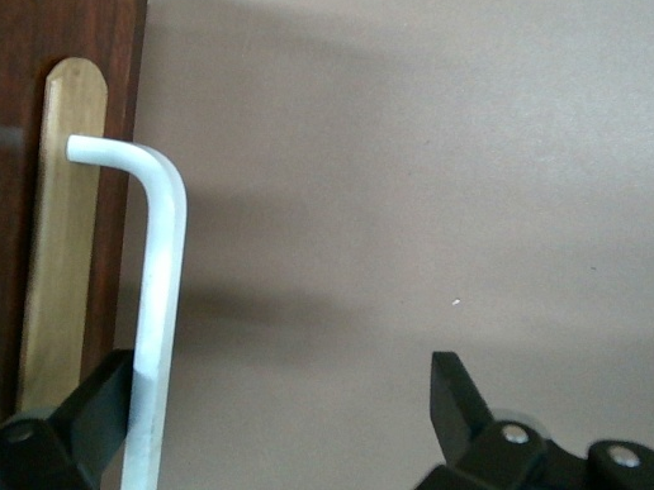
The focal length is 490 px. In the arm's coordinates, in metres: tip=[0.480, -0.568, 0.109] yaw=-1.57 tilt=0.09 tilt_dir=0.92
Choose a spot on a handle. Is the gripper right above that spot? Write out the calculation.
Handle: pixel (162, 301)
Going straight down, the gripper lands at: (313, 292)
Offset right in the image ≈ -0.030 m
Offset up in the image ≈ 0.033 m
Image right, in the arm's axes = (cos(yaw), sin(yaw)) = (cos(-1.57), sin(-1.57)) = (0.001, -1.000)
Image up, in the arm's axes = (-sin(yaw), cos(yaw)) = (1.000, 0.001)
Move = offset right × image right + offset up × image up = -0.030 × (0.001, -1.000) + 0.033 × (1.000, 0.001) = (0.033, 0.030) m
Target = tip + move = (0.480, -0.568) + (0.033, 0.030) = (0.513, -0.538) m
Distance to move = √(0.033² + 0.030²) = 0.045 m
Lined up (within 0.02 m)? 0.045 ≥ 0.02, so no
